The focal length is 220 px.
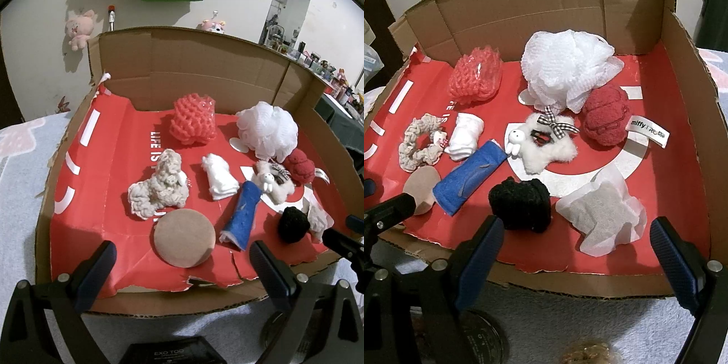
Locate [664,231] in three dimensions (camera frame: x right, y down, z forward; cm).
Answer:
(5.3, 2.4, 9.0)

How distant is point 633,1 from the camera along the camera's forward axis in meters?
0.17

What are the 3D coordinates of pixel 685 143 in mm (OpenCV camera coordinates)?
(108, -29, 149)

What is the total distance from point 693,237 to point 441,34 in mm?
377

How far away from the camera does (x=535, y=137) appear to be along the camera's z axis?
0.626ft

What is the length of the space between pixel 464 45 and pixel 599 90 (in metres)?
0.22

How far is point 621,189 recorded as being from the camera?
0.15 m

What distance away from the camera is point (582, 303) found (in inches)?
5.51

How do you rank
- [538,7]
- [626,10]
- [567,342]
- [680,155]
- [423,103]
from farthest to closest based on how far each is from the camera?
[423,103] → [538,7] → [626,10] → [680,155] → [567,342]

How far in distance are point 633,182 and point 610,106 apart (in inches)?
2.46

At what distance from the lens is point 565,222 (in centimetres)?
16.5

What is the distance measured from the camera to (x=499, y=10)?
0.696 ft

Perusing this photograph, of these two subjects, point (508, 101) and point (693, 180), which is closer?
point (693, 180)

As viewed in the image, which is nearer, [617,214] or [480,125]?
[617,214]

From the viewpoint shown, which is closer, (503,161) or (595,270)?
(595,270)

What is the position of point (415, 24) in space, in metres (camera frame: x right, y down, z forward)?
(-0.207, -0.222, 0.230)

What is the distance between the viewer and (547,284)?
0.12 meters

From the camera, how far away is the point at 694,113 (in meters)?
0.14

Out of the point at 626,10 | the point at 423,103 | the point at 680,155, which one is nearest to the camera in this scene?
the point at 680,155

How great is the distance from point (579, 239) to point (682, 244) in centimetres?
8.6

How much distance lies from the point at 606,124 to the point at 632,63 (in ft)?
0.44

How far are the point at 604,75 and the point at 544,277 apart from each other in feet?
0.56

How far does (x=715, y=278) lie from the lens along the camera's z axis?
57 mm
